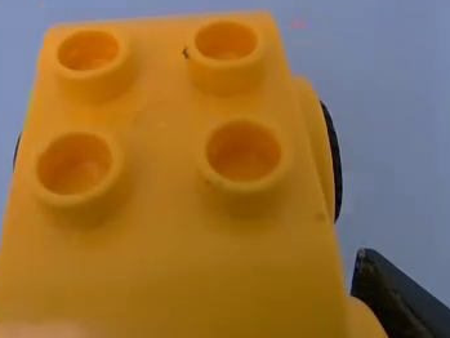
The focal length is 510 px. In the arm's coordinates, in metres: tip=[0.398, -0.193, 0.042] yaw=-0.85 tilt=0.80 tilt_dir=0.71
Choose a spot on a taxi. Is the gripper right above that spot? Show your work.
Taxi: at (163, 285)
Spot straight below the gripper: (193, 281)
Error right in the picture ≈ -0.003 m
Error up in the picture ≈ 0.000 m
Picture right, in the arm's axes = (cos(yaw), sin(yaw)) = (cos(-0.85), sin(-0.85)) = (0.660, -0.751)
Picture up, in the arm's axes = (-sin(yaw), cos(yaw)) = (0.751, 0.660)
Move = error right × picture right + error up × picture up = -0.003 × (0.660, -0.751) + 0.000 × (0.751, 0.660) = (-0.002, 0.002) m
Goal = tip + move = (0.398, -0.193) + (-0.002, 0.002) = (0.396, -0.191) m
Length of the move = √((-0.002)² + 0.002²) = 0.003 m
Lined up (within 0.02 m)? 0.003 < 0.02, so yes
